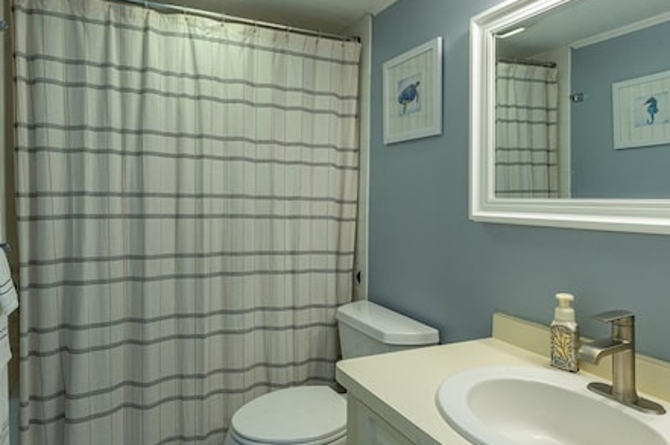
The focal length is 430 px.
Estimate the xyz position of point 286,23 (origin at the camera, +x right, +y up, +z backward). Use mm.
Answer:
(-248, 998, -2063)

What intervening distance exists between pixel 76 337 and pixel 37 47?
1089mm

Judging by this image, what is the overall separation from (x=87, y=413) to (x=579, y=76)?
1983 mm

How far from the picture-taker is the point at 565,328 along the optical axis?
114cm

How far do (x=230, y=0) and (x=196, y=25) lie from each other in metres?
0.24

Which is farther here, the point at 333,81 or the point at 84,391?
the point at 333,81

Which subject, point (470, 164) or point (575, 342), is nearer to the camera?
point (575, 342)

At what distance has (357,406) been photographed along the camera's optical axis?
1.08m

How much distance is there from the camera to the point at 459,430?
845 millimetres

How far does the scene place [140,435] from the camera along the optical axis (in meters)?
1.72

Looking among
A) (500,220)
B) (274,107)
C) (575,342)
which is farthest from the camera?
(274,107)

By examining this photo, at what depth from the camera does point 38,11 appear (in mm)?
1417

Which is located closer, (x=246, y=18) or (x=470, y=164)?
(x=470, y=164)

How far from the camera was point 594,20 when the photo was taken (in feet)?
3.76

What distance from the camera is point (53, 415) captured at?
61.7 inches

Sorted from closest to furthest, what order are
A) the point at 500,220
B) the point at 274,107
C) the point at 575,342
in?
the point at 575,342 → the point at 500,220 → the point at 274,107

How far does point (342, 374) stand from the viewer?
1.11 meters

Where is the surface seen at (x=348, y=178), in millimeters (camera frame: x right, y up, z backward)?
(58, 220, -2099)

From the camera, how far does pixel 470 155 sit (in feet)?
4.84

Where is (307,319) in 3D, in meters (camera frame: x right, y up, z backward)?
(-0.14, -0.45, -2.04)

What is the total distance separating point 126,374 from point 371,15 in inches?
74.9

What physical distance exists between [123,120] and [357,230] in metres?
1.18

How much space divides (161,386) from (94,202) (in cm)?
80
